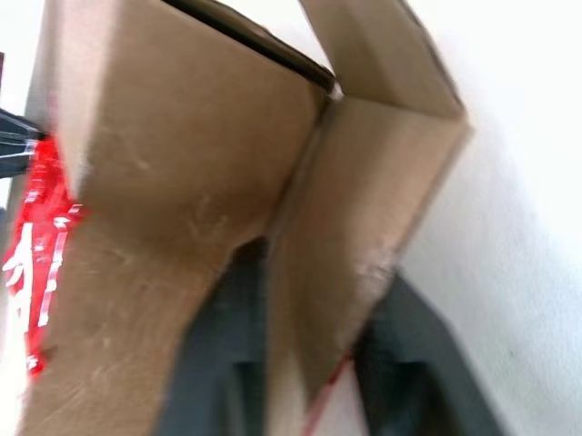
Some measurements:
- farther one between point (142, 364) and point (225, 84): Point (142, 364).
- point (98, 191) z-depth: 71 millimeters.
- viewer distance to point (231, 104): 77 millimeters.
- point (506, 169) distance from viewpoint: 88 millimeters.
